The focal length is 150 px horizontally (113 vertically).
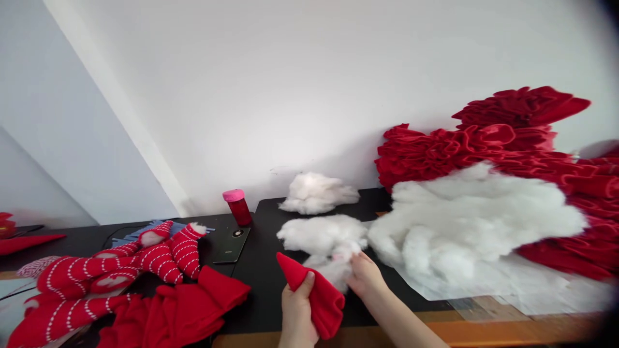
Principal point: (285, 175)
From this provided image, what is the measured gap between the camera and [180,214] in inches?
28.80

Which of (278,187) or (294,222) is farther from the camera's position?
(278,187)

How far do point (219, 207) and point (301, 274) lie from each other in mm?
780

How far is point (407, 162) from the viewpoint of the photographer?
50.5 centimetres

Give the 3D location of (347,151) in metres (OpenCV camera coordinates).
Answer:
(0.317, -0.161, 0.775)

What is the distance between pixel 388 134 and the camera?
0.625 meters

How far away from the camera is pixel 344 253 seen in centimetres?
31.1

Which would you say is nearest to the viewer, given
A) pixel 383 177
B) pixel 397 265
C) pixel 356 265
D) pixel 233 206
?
pixel 356 265

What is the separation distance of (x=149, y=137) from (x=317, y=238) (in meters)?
0.860

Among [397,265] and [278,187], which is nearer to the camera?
[397,265]

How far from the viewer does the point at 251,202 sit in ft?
2.572

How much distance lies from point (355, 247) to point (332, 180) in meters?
0.323

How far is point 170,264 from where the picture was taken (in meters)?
0.398

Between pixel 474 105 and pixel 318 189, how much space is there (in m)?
0.613

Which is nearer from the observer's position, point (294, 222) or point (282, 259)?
point (282, 259)

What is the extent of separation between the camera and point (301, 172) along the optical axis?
29.37 inches

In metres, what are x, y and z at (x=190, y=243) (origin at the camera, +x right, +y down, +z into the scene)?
(-0.291, 0.280, 0.470)

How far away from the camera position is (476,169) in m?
0.350

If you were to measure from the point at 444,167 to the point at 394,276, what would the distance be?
1.254ft

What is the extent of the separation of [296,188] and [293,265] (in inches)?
13.02

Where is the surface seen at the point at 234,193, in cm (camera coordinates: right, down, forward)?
(-18.0, 8.8, 55.2)

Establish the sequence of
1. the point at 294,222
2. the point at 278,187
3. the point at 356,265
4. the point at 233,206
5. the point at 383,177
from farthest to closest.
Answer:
the point at 278,187 > the point at 383,177 > the point at 233,206 > the point at 294,222 > the point at 356,265

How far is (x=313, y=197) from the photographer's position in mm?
595
